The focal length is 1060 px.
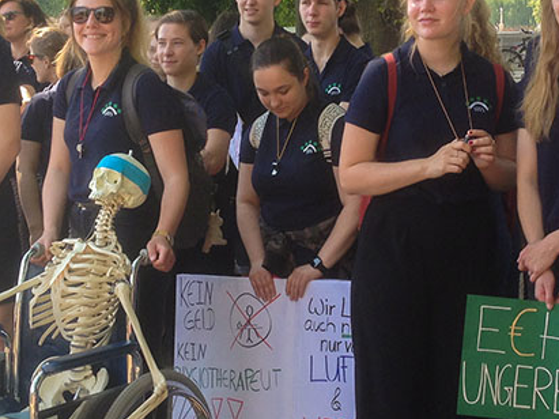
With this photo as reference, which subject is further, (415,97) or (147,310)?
(147,310)

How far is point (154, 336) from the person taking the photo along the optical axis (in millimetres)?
4146

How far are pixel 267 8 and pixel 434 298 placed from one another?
2.57 m

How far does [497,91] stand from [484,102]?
2.9 inches

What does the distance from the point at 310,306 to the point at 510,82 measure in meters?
1.24

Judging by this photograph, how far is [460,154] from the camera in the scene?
126 inches

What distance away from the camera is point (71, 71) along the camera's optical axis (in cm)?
439

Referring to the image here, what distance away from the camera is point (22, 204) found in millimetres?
4888

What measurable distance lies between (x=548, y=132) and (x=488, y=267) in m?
0.55

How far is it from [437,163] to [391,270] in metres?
0.42

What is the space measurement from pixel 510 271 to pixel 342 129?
3.84 ft

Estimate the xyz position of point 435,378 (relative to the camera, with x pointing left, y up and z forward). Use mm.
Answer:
(-521, -564, 3535)

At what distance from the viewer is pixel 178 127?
394 centimetres

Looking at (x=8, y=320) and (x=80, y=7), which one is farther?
(x=8, y=320)

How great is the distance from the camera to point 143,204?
3982 mm

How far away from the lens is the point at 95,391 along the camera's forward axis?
3456 millimetres

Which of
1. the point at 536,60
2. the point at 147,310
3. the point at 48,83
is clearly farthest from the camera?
the point at 48,83

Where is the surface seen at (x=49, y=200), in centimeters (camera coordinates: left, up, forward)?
(90, 3, 416)

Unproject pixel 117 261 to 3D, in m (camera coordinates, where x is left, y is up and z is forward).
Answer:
(0.54, -0.18, 3.55)

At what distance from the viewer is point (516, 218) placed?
4462 millimetres

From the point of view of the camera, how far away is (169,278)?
4330mm

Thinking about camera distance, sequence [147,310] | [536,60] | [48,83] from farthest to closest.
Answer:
[48,83] > [147,310] > [536,60]

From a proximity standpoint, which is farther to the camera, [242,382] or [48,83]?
[48,83]
